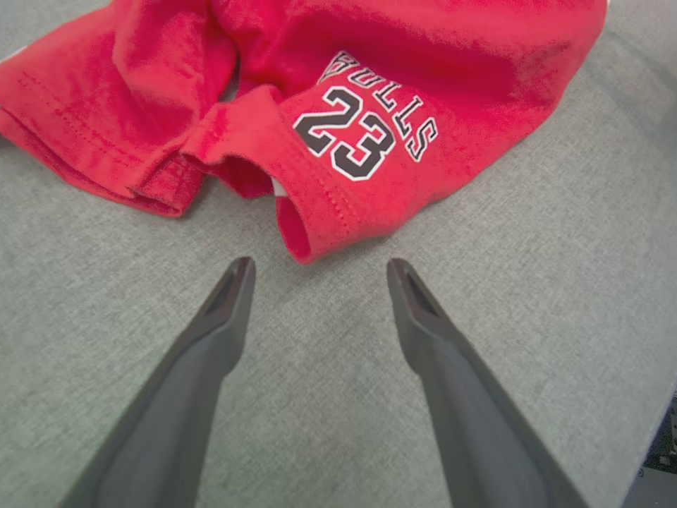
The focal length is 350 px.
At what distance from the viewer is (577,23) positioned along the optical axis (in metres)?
0.153

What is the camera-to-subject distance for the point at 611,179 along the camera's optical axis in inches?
7.22

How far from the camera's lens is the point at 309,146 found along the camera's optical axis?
0.122 metres

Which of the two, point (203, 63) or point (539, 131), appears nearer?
point (203, 63)

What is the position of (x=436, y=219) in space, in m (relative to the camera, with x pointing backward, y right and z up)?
(-0.158, 0.044, 0.016)

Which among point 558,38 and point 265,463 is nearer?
point 265,463

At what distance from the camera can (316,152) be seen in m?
0.122

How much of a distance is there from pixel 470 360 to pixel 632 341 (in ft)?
0.435

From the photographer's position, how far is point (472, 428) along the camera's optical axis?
6.0 cm

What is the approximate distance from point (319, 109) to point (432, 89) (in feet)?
0.200

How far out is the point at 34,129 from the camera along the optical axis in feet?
0.428

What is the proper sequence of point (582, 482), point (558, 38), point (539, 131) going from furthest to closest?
1. point (539, 131)
2. point (558, 38)
3. point (582, 482)

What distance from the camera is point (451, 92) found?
0.160m

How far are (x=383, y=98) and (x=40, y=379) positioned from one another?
0.542 ft

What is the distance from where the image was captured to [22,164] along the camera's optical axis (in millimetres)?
149

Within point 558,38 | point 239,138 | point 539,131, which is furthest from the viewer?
point 539,131

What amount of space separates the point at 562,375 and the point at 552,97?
0.433 ft

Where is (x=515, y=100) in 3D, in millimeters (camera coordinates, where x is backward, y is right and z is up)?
(-168, 86, 75)

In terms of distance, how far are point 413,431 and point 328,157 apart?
0.335 feet

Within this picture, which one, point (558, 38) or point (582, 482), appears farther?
point (558, 38)

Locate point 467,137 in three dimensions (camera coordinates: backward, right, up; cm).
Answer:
(-16.3, 6.0, 5.5)

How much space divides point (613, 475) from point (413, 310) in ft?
0.399

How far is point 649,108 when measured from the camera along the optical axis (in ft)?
0.690
